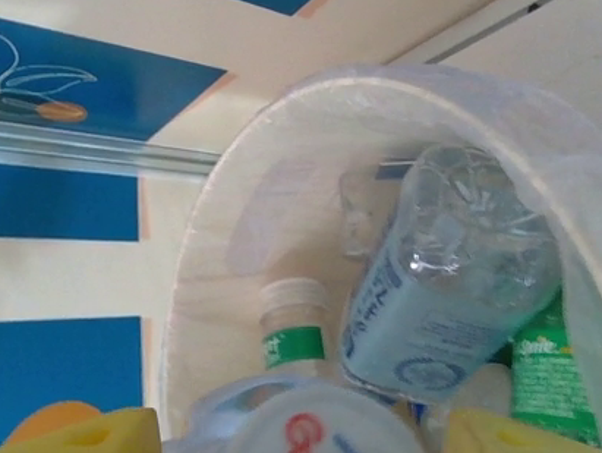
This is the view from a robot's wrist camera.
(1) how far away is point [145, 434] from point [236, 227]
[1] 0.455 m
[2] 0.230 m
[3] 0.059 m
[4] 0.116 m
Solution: 2
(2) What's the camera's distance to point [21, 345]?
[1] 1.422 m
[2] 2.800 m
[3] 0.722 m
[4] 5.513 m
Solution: 3
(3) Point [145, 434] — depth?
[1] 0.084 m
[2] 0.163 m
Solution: 1
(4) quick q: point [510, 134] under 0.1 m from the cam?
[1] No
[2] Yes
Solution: 1
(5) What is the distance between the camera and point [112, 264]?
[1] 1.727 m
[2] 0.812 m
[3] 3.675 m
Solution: 2
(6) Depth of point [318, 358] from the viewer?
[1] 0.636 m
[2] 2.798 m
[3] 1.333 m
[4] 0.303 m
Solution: 4
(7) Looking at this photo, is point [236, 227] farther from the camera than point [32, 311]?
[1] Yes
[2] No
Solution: 2
